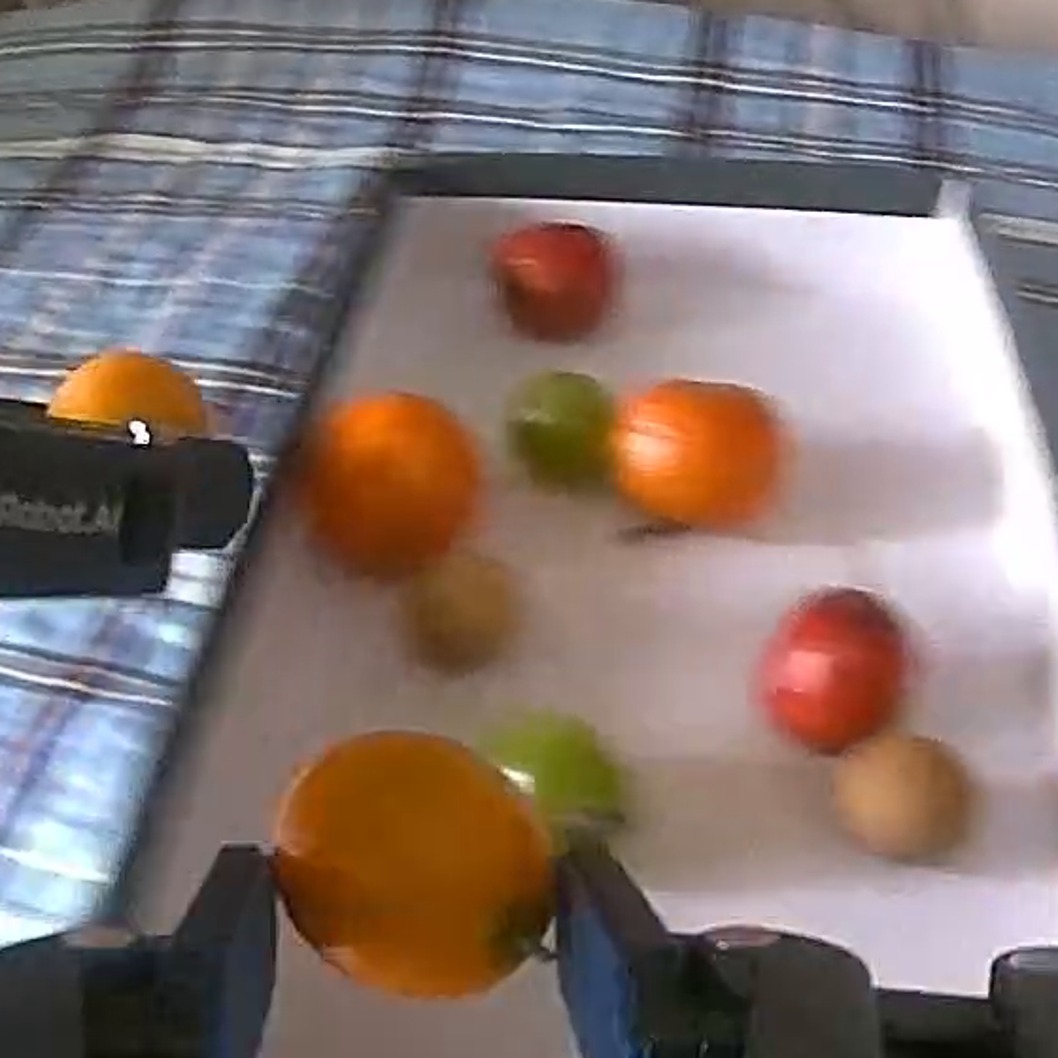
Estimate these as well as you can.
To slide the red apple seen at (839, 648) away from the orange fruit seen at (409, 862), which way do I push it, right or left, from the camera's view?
right

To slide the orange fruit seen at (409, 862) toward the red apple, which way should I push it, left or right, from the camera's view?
right

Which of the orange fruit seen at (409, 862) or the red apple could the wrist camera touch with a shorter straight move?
the orange fruit

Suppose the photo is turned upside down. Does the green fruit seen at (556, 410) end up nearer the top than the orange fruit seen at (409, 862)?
no

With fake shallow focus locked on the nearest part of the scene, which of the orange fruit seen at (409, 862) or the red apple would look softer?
the red apple

